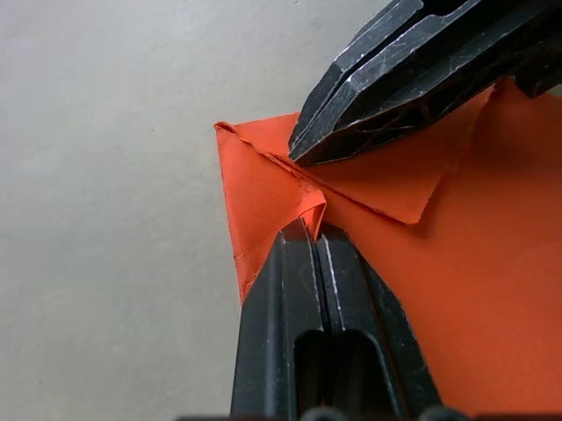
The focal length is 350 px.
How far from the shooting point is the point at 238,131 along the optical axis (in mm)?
128

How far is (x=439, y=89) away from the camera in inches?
3.41

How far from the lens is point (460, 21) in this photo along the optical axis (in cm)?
7.8

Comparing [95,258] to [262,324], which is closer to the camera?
[262,324]

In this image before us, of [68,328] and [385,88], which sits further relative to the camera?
[68,328]

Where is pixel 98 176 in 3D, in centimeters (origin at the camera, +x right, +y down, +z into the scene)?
(-7.1, -1.3, 13.4)

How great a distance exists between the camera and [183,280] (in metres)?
0.11

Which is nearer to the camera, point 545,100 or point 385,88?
point 385,88

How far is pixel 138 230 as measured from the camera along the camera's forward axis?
12.3 cm

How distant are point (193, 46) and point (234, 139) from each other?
0.06 meters

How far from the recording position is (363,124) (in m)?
0.10

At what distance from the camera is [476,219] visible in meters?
0.10

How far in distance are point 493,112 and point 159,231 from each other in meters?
0.12

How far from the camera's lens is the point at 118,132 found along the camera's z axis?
0.464ft

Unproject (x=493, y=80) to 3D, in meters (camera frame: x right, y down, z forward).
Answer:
(0.057, -0.034, 0.091)

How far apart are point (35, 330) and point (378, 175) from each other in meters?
0.12

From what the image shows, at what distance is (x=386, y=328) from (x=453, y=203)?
0.06 metres

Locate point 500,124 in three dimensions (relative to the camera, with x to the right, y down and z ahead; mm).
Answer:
(73, -28, 113)

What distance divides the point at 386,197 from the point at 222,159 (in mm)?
60

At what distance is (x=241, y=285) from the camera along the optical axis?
0.11 meters

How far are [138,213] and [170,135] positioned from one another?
0.112 feet

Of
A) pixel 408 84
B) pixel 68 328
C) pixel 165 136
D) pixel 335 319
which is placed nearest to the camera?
pixel 335 319

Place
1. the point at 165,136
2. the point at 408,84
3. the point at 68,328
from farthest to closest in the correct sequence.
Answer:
the point at 165,136 > the point at 68,328 > the point at 408,84
